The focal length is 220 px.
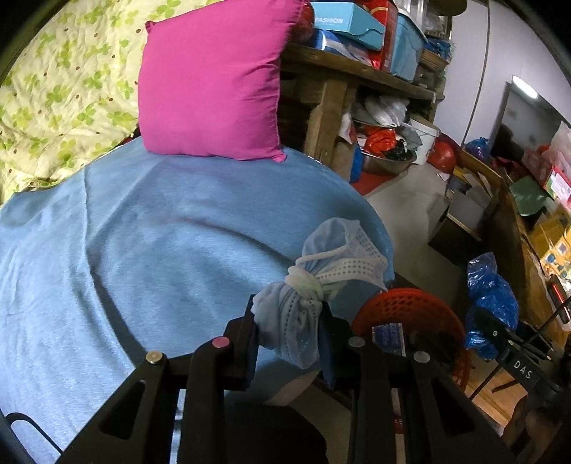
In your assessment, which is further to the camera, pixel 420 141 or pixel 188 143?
pixel 420 141

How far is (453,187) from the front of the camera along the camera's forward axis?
1.27 meters

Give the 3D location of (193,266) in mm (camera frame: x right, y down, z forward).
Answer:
(-109, 26, 246)

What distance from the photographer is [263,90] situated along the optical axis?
0.30 m

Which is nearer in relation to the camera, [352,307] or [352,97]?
[352,307]

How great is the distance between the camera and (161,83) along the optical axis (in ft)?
0.98

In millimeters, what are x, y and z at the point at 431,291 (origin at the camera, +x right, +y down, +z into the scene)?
(594, 187, 727)

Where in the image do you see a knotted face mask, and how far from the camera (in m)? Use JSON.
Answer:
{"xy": [314, 281], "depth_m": 0.100}

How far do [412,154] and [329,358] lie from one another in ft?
5.23

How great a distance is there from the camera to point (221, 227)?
29.1cm

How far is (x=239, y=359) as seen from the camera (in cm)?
6.9

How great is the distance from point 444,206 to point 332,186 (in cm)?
122.7

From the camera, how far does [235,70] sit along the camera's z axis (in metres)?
0.26

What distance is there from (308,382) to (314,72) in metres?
0.63

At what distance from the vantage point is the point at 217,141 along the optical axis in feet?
1.20

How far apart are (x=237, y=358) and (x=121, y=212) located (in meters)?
0.36

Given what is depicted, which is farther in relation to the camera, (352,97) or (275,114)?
(352,97)

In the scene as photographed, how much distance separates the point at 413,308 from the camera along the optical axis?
0.34 metres
